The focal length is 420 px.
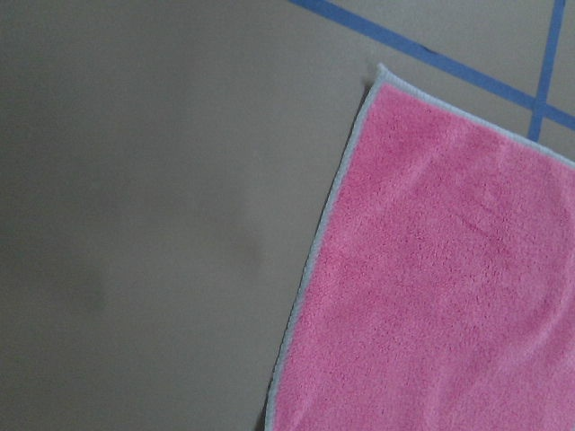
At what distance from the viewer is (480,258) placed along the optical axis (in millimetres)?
279

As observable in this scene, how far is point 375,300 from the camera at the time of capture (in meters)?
0.26

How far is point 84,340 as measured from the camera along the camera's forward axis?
0.21 meters

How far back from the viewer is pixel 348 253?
0.25 metres

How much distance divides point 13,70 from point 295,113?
144mm

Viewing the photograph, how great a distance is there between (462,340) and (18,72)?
0.30 metres

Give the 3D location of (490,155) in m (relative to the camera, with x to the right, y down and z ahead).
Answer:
(0.136, -0.041, 0.280)

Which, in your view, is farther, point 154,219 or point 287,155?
point 287,155

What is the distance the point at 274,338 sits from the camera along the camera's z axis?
0.24 m

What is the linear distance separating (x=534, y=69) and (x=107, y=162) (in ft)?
0.95

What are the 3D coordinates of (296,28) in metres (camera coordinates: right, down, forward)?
(0.006, -0.110, 0.242)

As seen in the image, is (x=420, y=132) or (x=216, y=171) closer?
(x=216, y=171)

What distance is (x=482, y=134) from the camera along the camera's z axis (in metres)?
0.28

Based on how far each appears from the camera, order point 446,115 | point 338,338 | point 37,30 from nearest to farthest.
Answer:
point 37,30
point 338,338
point 446,115

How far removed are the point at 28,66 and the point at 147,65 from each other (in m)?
0.06

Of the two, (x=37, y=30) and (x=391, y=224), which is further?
(x=391, y=224)

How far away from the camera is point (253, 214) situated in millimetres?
236

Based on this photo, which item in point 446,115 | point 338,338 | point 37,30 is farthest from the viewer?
point 446,115

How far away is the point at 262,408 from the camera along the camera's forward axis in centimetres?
24.0

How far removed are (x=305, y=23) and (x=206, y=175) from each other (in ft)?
0.35

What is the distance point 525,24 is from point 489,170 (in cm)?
10.9

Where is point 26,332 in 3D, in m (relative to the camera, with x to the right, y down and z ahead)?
(-0.128, 0.057, 0.204)

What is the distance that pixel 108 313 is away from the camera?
0.705 feet
